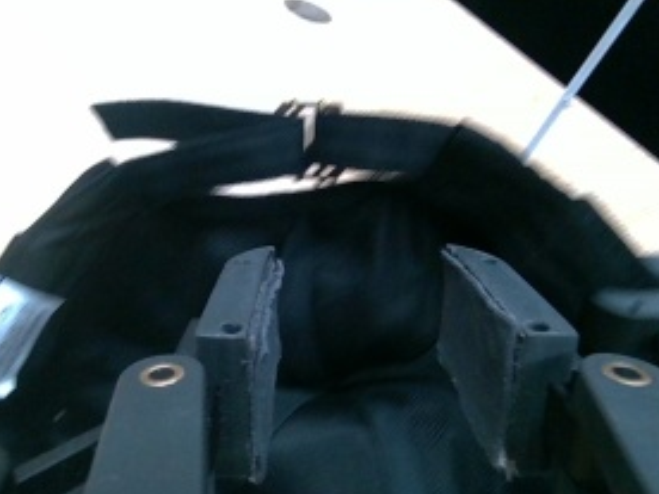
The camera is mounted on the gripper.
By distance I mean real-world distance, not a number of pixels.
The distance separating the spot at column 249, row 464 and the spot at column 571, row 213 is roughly 4.5 in.
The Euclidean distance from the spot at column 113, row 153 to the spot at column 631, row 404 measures 10.9 in.
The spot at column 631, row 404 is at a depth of 2.4 in.
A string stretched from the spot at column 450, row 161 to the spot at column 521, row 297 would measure 3.1 in.
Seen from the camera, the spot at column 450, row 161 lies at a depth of 6.1 in.
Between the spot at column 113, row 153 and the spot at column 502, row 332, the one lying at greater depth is the spot at column 113, row 153.
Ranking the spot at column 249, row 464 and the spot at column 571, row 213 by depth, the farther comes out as the spot at column 571, row 213.
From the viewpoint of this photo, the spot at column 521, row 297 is 3.3 in away.
